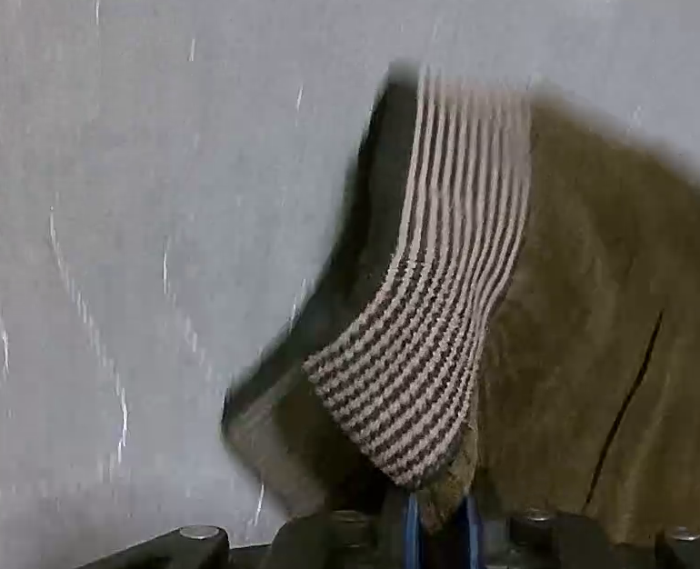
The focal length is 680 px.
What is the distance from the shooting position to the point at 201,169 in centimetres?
23.4

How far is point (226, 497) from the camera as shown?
19.5cm

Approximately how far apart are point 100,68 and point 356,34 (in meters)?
0.105

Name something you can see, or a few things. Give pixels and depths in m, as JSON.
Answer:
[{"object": "round grey table", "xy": [52, 121], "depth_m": 0.233}]

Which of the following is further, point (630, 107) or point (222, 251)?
point (630, 107)

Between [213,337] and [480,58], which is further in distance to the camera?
[480,58]

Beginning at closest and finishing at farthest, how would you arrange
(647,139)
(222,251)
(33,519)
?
(33,519), (222,251), (647,139)

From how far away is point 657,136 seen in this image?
27.4 centimetres

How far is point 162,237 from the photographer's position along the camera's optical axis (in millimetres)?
223

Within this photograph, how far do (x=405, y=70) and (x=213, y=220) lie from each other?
0.329 ft

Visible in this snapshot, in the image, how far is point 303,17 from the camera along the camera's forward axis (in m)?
0.267

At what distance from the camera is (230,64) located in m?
0.253

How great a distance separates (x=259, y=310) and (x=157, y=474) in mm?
62

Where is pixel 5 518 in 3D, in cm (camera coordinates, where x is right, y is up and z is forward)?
(-11.2, -7.1, 18.6)

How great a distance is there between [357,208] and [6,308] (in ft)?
0.415

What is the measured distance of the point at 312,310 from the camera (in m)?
0.219

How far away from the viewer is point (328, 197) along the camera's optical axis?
0.780ft

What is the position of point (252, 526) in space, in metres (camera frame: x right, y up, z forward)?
(-0.031, -0.071, 0.192)
